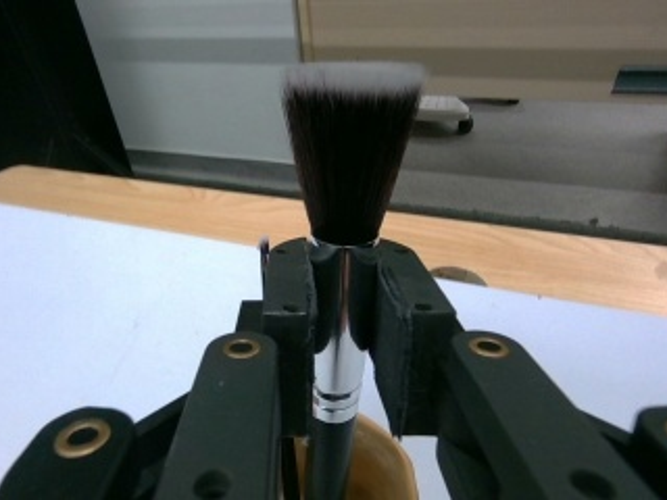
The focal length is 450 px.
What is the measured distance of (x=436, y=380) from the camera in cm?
7.9

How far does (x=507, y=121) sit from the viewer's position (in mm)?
1846

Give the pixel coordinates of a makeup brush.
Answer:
[349, 157]

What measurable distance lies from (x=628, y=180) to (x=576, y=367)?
58.39 inches

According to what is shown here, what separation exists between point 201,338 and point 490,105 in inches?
77.07

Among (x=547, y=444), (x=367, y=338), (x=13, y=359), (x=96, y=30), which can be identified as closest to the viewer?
(x=547, y=444)

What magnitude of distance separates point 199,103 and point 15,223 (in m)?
1.168

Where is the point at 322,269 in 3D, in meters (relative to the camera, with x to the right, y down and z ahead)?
(-0.002, 0.004, 0.091)

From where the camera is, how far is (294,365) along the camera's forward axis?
0.077 meters

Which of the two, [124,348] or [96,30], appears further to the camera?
[96,30]

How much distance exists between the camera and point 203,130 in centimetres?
152.7

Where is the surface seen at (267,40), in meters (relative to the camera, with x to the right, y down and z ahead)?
(-0.192, -0.607, 1.297)

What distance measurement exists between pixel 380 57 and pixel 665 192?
0.945 m

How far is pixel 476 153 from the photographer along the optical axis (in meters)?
1.673

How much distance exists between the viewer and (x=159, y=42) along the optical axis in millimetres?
1364

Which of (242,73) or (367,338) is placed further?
(242,73)

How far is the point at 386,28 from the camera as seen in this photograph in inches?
48.44

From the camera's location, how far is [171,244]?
36.4cm
